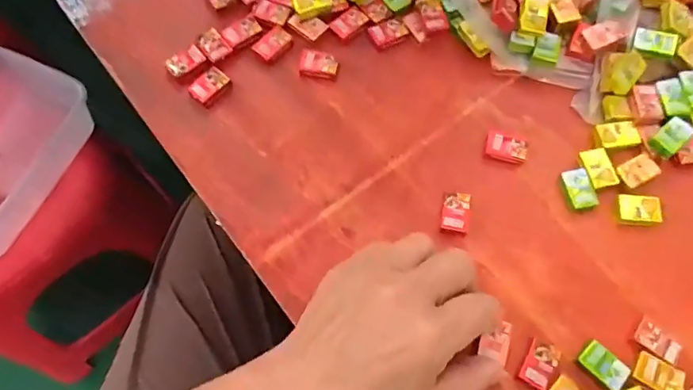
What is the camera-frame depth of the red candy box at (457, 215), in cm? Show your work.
Opposite edges: (459, 192), (453, 231)
Actual span parallel to the image plane ≈ 2.4 cm
Apparent span = sqrt((459 - 453)^2 + (231 - 192)^2) = 39 px
Focal length ≈ 520 px
Distance from the camera = focal length * actual span / apparent span = 520 * 2.4 / 39 = 32.0 cm
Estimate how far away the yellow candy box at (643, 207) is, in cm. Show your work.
Opposite edges: (617, 207), (662, 211)
Actual span parallel to the image plane ≈ 2.7 cm
Apparent span = sqrt((662 - 617)^2 + (211 - 207)^2) = 45 px
Distance from the camera = focal length * actual span / apparent span = 520 * 2.7 / 45 = 31.2 cm
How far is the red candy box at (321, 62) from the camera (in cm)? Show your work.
Opposite edges: (299, 60), (338, 68)
Actual span parallel to the image plane ≈ 2.7 cm
Apparent span = sqrt((338 - 299)^2 + (68 - 60)^2) = 40 px
Distance from the camera = focal length * actual span / apparent span = 520 * 2.7 / 40 = 35.1 cm
